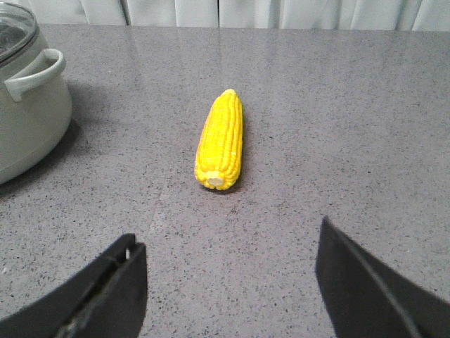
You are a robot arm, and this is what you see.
- estimated width of the corn (inches): 1.9
- lens-to-corn distance (inches): 14.8
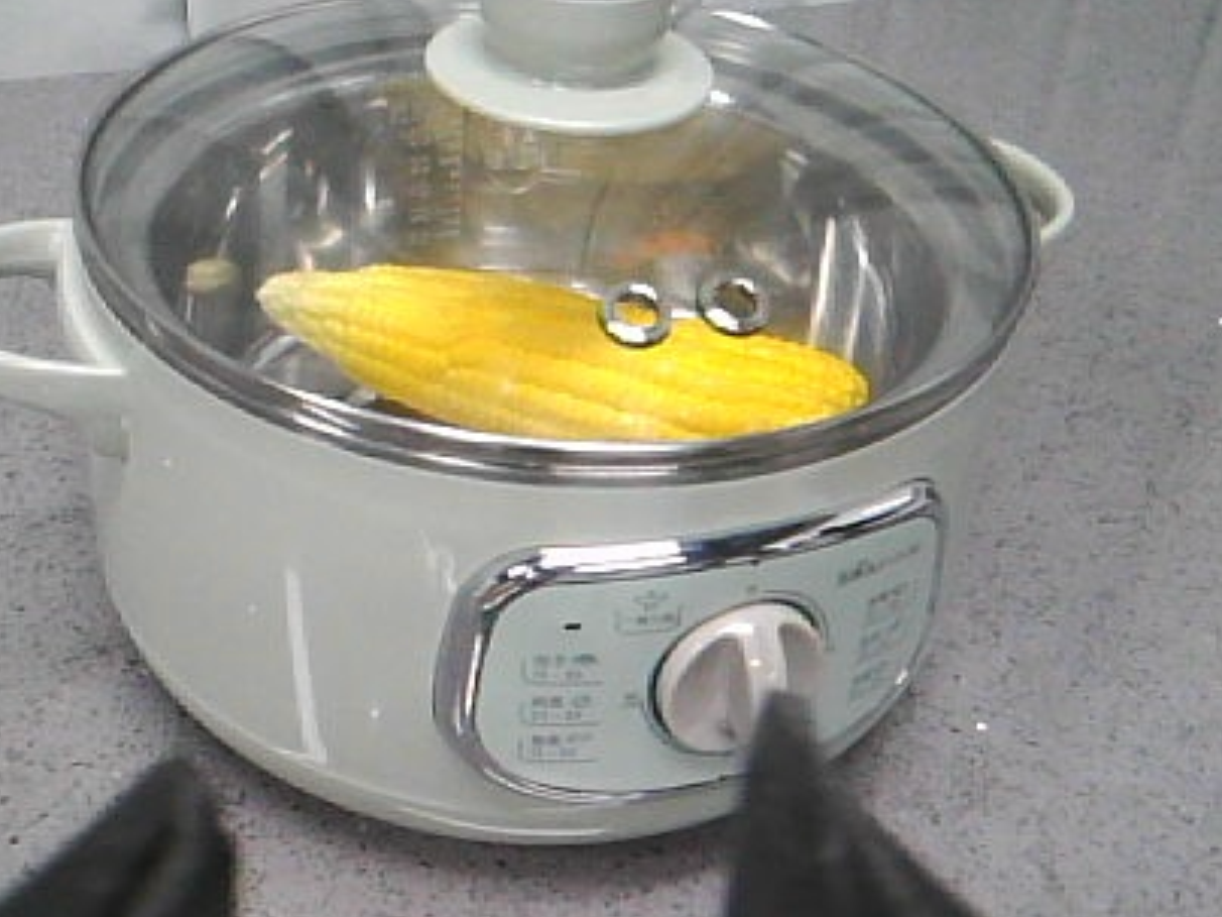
- estimated width of the pot (inches): 9.3
- lens-to-pot distance (inches): 12.2
